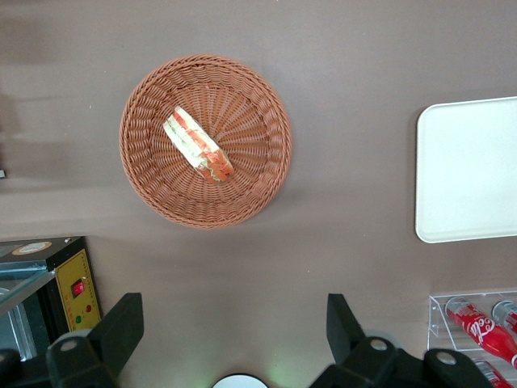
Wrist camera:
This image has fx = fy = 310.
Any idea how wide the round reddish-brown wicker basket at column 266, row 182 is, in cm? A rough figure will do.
29 cm
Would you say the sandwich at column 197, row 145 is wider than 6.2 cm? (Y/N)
N
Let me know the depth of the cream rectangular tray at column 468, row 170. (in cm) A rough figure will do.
59 cm
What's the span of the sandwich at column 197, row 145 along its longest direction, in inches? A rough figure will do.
6 in
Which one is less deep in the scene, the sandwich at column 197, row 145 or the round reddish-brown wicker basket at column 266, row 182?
the sandwich
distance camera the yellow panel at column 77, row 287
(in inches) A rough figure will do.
23 in
